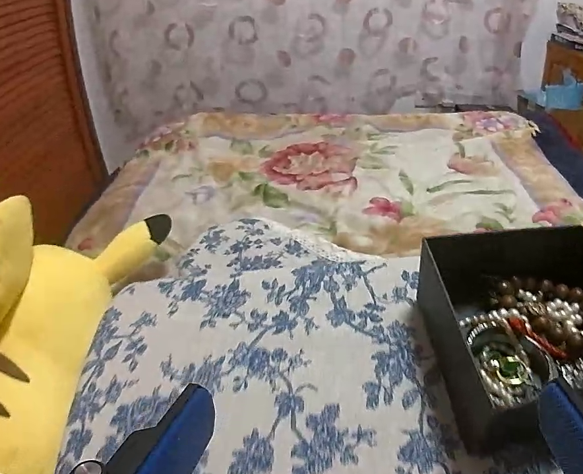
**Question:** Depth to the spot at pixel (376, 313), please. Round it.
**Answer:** 28 cm.

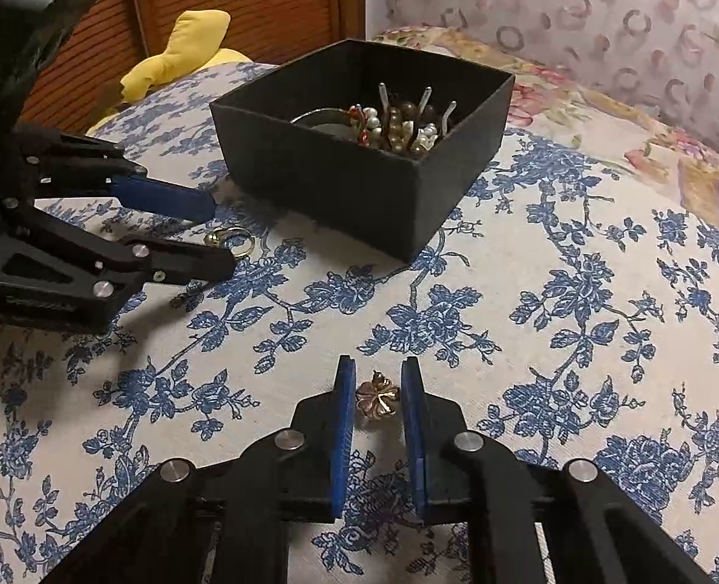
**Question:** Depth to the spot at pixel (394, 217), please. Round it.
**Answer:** 15 cm.

